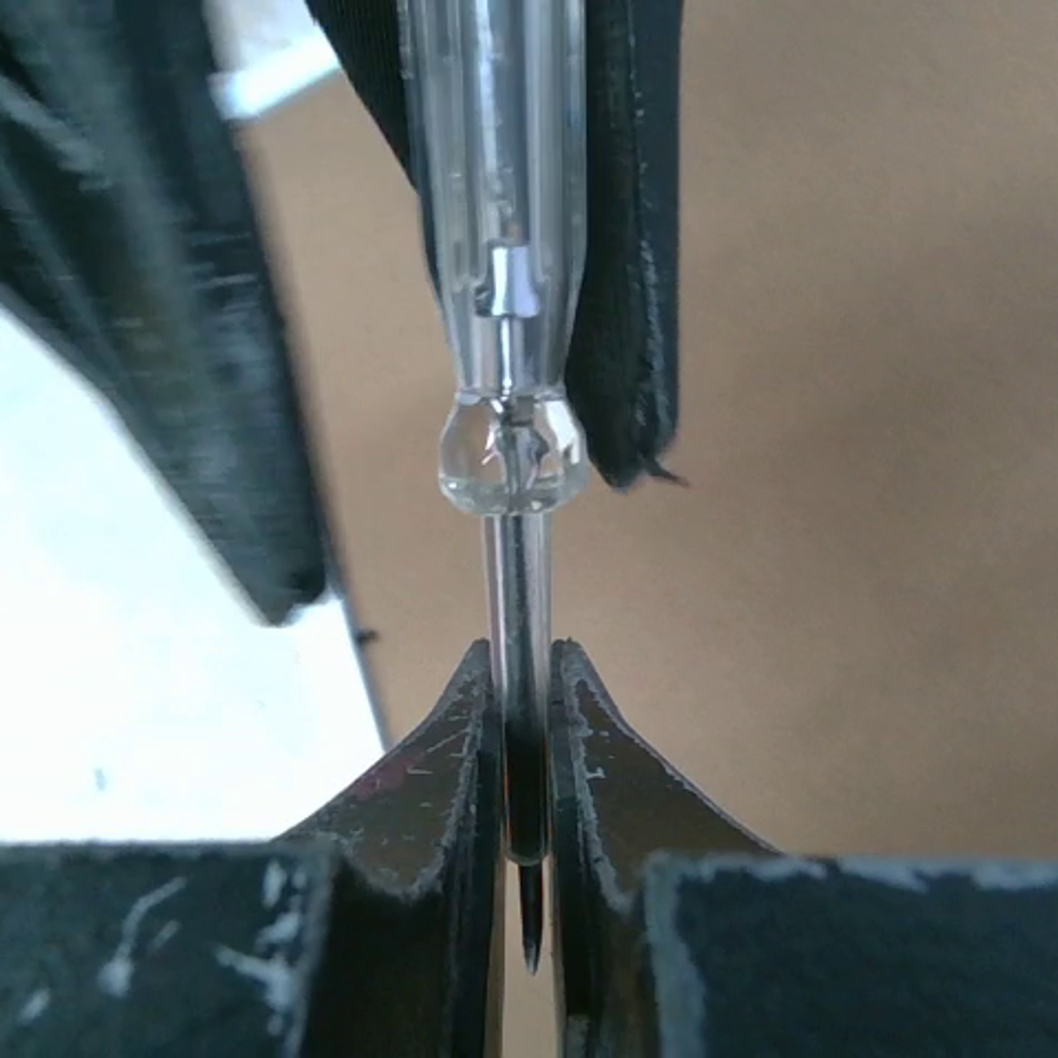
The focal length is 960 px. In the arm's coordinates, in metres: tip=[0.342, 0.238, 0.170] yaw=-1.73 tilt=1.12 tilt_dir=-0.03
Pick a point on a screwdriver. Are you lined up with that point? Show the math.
Screwdriver: pixel (490, 49)
Where the gripper would land if lowered vertically: (661, 712)
Error right in the image ~ 0.018 m (as if seen from straight overhead; perspective puts the point's pixel left of the landing spot)
Error up in the image ~ 0.044 m
Image right, in the arm's axes = (cos(yaw), sin(yaw)) = (cos(-1.73), sin(-1.73)) = (-0.159, -0.987)
Image up, in the arm's axes = (-sin(yaw), cos(yaw)) = (0.987, -0.159)
Move = error right * image right + error up * image up = 0.018 * (-0.159, -0.987) + 0.044 * (0.987, -0.159) = (0.041, -0.025) m
Target = tip + move = (0.342, 0.238) + (0.041, -0.025) = (0.383, 0.213) m
Length of the move = sqrt(0.041**2 + (-0.025)**2) = 0.048 m
Lined up (within 0.02 m)? 0.048 >= 0.02, so no
